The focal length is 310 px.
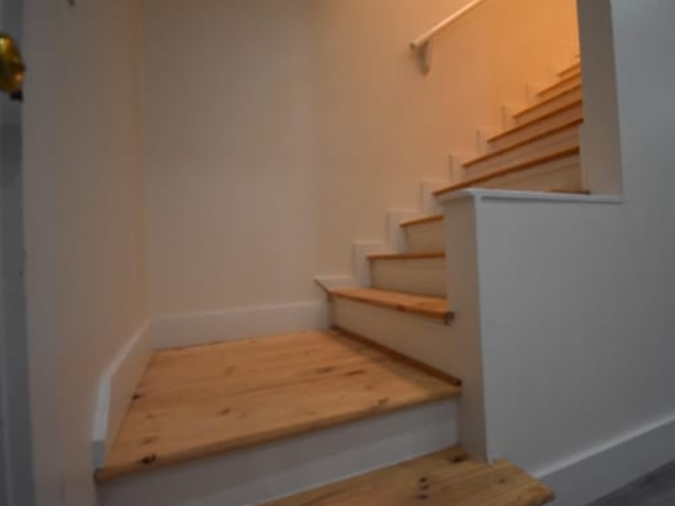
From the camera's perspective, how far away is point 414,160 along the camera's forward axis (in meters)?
2.00

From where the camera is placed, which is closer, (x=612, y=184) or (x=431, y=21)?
(x=612, y=184)

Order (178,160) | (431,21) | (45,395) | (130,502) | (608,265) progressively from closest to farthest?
(45,395) → (130,502) → (608,265) → (178,160) → (431,21)

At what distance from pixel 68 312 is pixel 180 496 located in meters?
0.43

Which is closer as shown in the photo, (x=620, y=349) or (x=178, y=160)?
(x=620, y=349)

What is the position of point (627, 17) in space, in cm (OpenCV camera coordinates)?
(103, -83, 105)

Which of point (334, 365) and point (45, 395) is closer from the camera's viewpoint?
point (45, 395)

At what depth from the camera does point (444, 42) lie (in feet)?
6.91

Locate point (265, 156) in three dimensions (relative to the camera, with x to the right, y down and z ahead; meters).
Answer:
(-0.36, -0.50, 1.69)

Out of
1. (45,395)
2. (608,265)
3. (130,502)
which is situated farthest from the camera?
(608,265)

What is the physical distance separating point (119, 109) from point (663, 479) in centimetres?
215

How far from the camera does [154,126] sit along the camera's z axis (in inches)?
59.9

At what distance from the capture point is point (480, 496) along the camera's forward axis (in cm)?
65

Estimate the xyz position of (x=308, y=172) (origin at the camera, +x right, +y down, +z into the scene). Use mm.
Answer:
(-147, -440, 1754)

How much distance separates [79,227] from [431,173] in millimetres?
1851

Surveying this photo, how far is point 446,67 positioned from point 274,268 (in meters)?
1.76

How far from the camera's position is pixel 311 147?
69.5 inches

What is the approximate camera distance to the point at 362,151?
1873 mm

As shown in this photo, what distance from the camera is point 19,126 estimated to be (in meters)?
0.38

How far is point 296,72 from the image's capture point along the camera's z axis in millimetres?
1759

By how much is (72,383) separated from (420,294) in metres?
1.14

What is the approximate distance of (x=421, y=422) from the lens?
82cm

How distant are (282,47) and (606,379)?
2.05 meters
